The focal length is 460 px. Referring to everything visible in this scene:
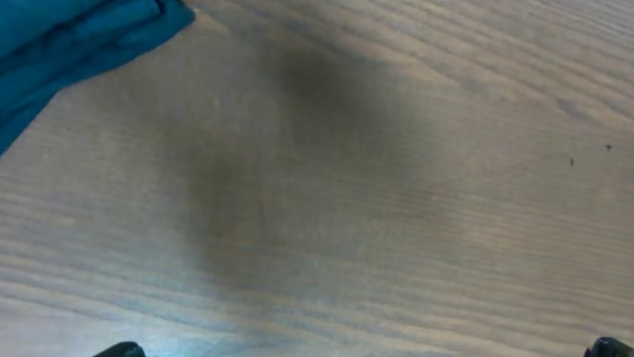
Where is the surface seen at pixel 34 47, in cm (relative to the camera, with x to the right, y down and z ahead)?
(-14.2, -6.6, 25.1)

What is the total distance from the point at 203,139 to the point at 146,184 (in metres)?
0.04

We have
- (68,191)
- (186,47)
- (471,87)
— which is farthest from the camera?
(471,87)

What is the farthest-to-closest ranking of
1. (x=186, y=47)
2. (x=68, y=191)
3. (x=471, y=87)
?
(x=471, y=87) > (x=186, y=47) > (x=68, y=191)

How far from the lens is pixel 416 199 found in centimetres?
29.8

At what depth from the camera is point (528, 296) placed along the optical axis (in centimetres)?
29.5

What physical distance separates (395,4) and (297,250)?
7.27 inches

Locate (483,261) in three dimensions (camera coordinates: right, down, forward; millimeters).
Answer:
(111, 55, 296)

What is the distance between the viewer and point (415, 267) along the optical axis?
0.29 m

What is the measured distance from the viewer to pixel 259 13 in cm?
30.8

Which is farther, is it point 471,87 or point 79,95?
point 471,87

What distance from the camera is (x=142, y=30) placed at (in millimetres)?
281

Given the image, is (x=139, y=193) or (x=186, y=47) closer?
(x=139, y=193)

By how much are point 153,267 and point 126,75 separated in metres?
0.11

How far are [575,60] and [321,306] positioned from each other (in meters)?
0.27

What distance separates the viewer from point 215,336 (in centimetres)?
26.1

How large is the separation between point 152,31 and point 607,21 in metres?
0.34

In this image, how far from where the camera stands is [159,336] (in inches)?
10.11

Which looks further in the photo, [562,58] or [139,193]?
[562,58]

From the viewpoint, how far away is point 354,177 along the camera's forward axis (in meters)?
0.29

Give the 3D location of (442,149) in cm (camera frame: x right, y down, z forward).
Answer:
(8.6, -2.0, 30.8)

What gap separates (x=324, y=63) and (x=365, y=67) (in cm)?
2.8

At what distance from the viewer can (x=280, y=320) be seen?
26.8 cm
